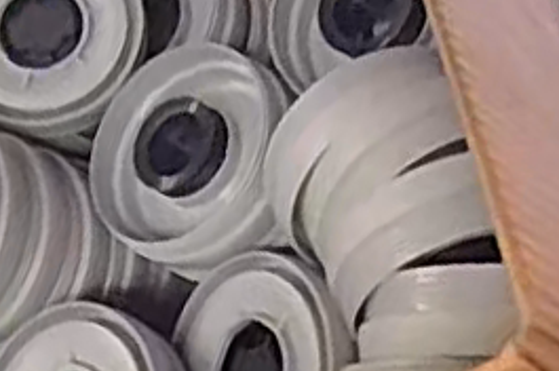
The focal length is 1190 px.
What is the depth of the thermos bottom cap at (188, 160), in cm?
73.8
